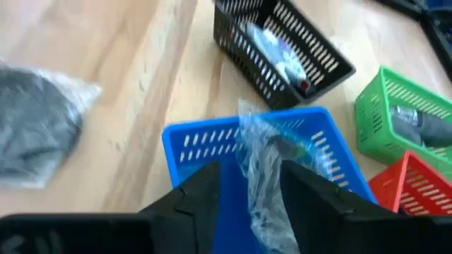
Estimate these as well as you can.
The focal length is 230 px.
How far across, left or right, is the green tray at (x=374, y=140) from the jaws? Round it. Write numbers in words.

sixteen centimetres right

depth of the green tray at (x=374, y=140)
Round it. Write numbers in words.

twenty-six centimetres

